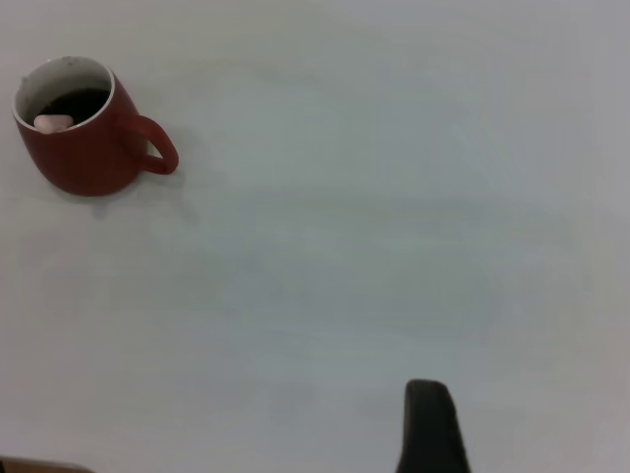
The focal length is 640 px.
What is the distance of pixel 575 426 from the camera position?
18.58 inches

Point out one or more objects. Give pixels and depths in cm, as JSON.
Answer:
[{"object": "red cup", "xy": [86, 163], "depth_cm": 52.8}]

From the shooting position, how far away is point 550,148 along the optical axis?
0.60m

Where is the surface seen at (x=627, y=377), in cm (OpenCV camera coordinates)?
(23.7, 10.7, 49.0)

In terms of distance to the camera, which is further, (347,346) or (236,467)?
(347,346)

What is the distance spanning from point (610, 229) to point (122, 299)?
415mm

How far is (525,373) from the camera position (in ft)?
1.61

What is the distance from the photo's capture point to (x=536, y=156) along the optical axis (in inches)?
23.34

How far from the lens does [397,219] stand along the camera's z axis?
1.839ft

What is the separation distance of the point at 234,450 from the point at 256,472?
23 millimetres

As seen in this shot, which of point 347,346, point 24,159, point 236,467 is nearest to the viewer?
point 236,467

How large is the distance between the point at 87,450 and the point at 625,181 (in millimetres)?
498

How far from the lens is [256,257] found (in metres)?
0.54

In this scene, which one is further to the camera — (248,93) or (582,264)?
(248,93)

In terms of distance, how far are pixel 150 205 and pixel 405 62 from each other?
0.948 feet

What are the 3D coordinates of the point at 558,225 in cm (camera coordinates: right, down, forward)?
(20.9, -0.9, 55.6)

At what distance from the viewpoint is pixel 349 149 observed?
597mm

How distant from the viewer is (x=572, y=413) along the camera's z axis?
0.48 metres
